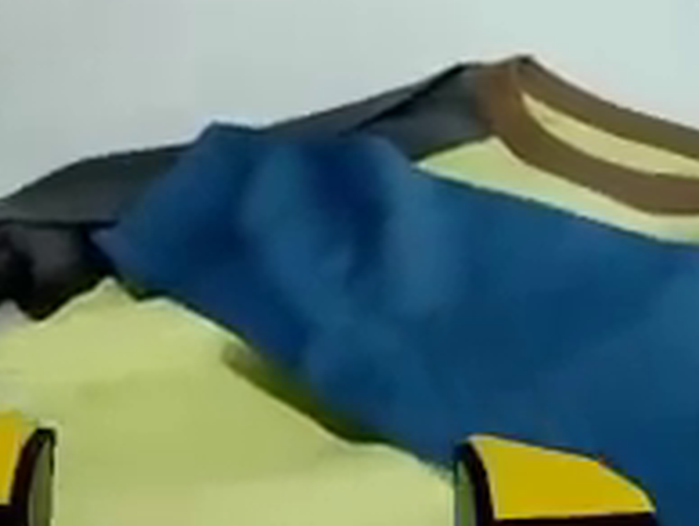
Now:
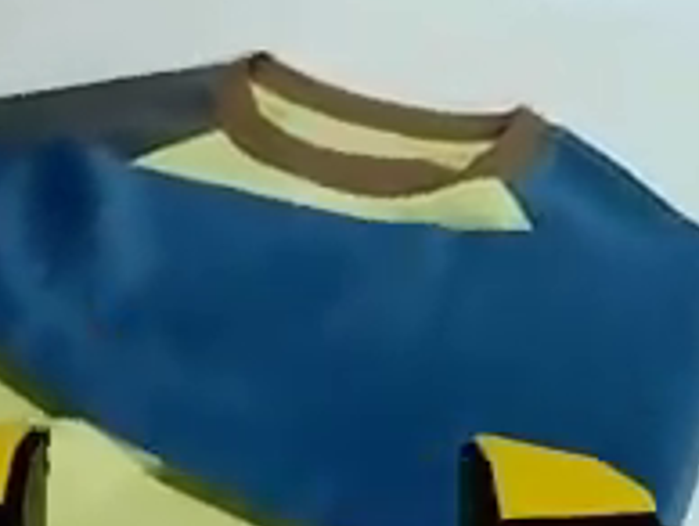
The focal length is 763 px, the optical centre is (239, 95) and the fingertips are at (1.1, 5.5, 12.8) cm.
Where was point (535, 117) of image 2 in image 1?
out of view
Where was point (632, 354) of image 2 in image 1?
out of view
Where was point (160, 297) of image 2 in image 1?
[460, 311]
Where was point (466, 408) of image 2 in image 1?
out of view
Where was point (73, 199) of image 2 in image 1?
[355, 202]
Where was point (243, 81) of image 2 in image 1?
[511, 85]
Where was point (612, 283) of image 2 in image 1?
out of view
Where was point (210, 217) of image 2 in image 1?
[503, 228]
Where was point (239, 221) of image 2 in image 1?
[533, 233]
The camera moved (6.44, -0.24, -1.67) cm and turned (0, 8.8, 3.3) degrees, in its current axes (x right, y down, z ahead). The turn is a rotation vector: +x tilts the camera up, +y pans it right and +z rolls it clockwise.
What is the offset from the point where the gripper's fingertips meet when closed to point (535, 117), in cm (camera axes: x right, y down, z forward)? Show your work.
Same point in image 1: out of view, so can't triangulate
Estimated depth ≈ 30.5 cm
Right of the camera ≈ 12.5 cm
Down from the camera ≈ 0.9 cm
Offset = (right, down, depth) - fingertips = (12.5, 0.9, 30.5) - (1.1, 5.5, 12.8) = (11.4, -4.6, 17.7) cm
Between the fingers? no
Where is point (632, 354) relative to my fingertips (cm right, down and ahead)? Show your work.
Same point in image 1: out of view, so can't triangulate
Estimated depth ≈ 20.7 cm
Right of the camera ≈ 12.3 cm
Down from the camera ≈ 8.1 cm
Offset = (right, down, depth) - fingertips = (12.3, 8.1, 20.7) - (1.1, 5.5, 12.8) = (11.2, 2.6, 7.9) cm
Between the fingers? no
